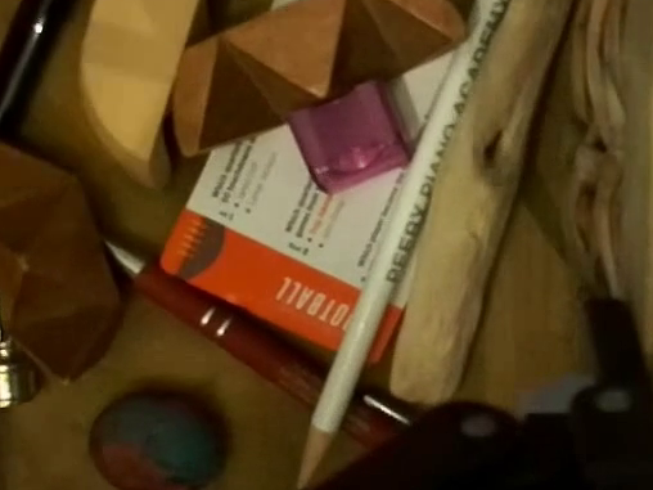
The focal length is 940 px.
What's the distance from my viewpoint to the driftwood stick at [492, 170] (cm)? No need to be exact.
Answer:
21 cm.
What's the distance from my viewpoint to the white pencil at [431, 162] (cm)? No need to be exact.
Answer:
22 cm.
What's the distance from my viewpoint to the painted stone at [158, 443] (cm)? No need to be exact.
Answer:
25 cm.
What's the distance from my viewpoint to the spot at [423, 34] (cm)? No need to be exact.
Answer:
21 cm.
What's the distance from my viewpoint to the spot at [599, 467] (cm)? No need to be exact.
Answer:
10 cm.
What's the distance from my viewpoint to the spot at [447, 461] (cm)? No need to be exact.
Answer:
11 cm.
